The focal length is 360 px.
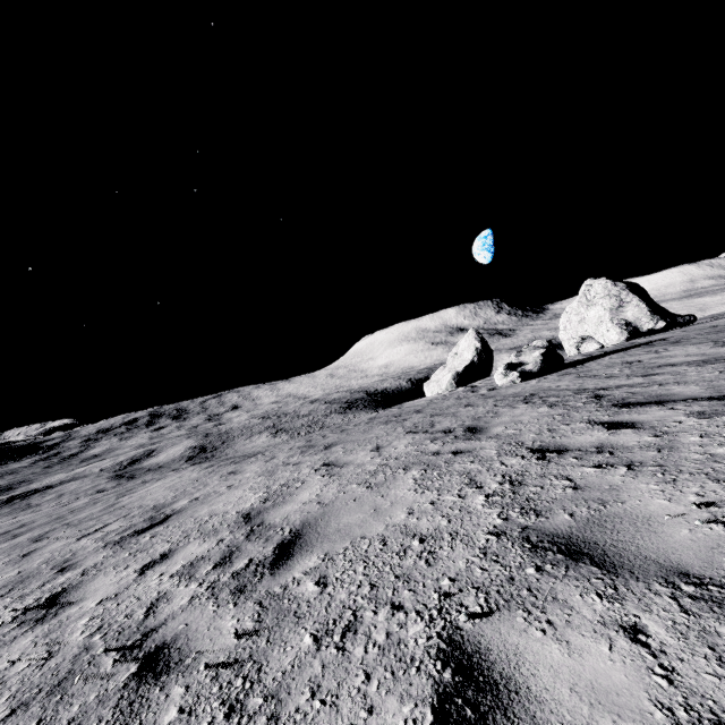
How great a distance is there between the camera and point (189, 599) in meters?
3.04

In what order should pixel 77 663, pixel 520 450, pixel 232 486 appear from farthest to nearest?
pixel 232 486, pixel 520 450, pixel 77 663

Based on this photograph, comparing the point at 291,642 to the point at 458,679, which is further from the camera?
the point at 291,642

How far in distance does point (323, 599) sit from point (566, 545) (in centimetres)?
165

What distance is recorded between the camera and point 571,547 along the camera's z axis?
227 centimetres

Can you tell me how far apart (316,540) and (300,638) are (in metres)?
1.36

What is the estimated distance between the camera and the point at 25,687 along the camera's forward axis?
2.44m

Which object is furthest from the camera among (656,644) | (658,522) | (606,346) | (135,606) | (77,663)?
(606,346)

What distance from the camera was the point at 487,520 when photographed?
2.95m

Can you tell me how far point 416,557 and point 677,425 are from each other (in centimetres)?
335

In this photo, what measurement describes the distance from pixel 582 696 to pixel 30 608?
529 centimetres

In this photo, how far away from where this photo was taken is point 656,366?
332 inches

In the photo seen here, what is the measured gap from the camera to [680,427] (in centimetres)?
384

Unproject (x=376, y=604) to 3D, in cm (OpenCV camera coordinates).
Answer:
(9, 151, 227)

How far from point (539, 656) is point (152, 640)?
8.40 ft

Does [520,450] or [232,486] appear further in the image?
[232,486]

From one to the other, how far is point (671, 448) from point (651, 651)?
260 cm

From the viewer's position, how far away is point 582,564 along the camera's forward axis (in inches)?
82.0

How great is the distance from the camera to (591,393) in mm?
7148

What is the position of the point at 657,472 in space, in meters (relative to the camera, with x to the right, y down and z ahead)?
(2.40, 0.90, 2.95)

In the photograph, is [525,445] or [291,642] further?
[525,445]

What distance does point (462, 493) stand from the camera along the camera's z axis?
3.69 metres

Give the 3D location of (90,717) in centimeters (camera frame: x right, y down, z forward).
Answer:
(-148, 193, 197)
